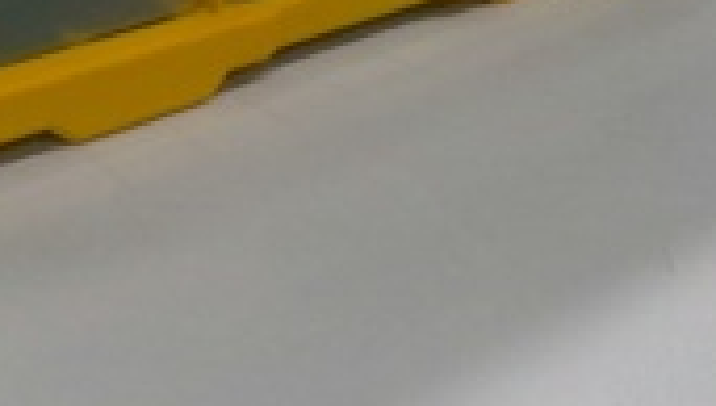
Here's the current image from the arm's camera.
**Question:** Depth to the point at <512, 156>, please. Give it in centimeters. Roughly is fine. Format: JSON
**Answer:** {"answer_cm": 28}

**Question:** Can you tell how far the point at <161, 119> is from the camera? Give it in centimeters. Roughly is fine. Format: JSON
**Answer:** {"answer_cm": 28}

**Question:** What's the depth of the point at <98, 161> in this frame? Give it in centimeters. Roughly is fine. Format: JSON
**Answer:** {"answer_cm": 26}

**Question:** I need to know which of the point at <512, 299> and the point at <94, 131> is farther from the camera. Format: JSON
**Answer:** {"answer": "point at <94, 131>"}

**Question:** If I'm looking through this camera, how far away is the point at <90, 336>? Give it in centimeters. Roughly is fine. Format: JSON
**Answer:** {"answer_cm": 20}

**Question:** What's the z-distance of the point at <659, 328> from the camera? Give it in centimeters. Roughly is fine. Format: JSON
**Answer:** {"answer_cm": 22}

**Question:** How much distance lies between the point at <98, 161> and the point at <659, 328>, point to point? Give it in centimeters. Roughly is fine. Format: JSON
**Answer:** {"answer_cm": 15}

